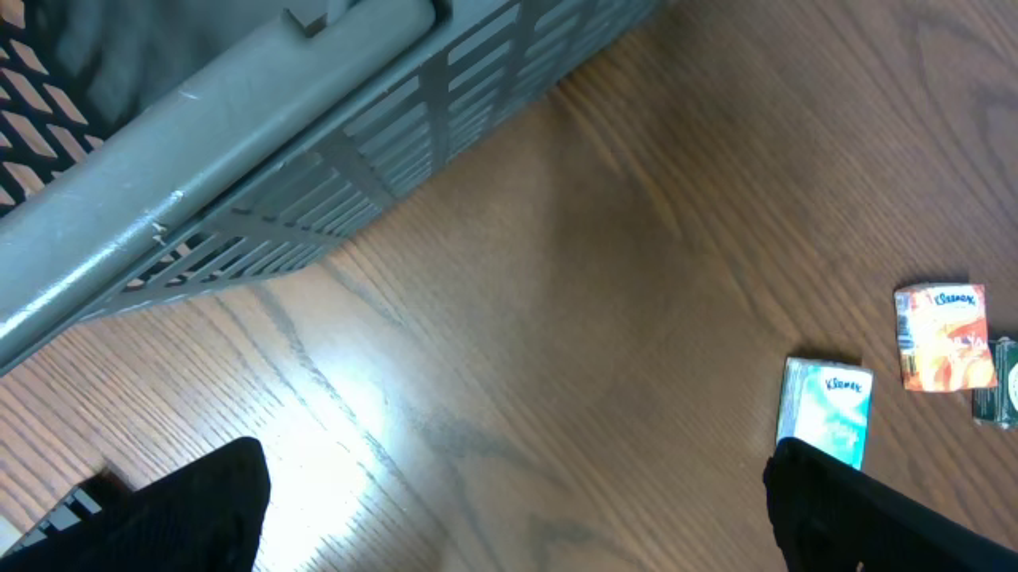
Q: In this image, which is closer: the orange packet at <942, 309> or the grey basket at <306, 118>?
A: The grey basket.
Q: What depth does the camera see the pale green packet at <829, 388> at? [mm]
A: 344 mm.
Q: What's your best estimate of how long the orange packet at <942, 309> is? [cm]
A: 7.4 cm.
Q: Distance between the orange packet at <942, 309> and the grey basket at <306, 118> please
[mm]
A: 423 mm.
